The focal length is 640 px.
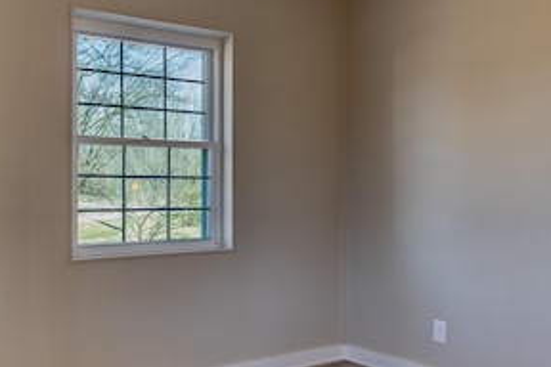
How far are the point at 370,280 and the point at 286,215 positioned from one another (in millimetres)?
701

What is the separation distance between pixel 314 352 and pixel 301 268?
56cm

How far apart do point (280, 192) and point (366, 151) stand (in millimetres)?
639

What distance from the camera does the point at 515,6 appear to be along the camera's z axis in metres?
3.43

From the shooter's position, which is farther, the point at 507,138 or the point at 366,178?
the point at 366,178

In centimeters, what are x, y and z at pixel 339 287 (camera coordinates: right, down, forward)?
(42, 70, 430)

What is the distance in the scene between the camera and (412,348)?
3.89 m

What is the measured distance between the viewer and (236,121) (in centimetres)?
379

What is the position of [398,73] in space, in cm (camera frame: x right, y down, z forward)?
(73, -66, 399)

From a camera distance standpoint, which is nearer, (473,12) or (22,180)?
(22,180)

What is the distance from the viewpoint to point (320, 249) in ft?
13.8

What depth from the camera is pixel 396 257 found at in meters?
4.00

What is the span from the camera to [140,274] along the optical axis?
11.2 ft

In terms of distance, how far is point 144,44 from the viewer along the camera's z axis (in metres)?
3.54

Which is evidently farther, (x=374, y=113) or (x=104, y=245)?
(x=374, y=113)

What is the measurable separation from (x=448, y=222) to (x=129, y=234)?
180 cm

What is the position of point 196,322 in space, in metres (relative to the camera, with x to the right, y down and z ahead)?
(-0.46, 0.80, 3.63)

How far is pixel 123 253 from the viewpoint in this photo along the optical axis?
3.38m

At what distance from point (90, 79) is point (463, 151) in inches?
81.3

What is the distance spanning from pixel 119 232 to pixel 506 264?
2.06 m

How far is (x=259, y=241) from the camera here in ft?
12.8
